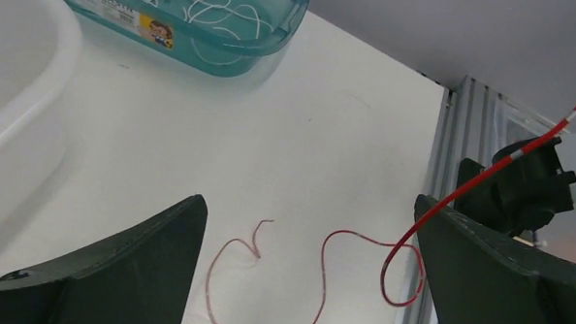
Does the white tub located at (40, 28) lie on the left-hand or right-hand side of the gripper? left
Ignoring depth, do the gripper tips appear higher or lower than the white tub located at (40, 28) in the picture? lower
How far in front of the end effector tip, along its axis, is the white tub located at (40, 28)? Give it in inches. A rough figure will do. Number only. 8
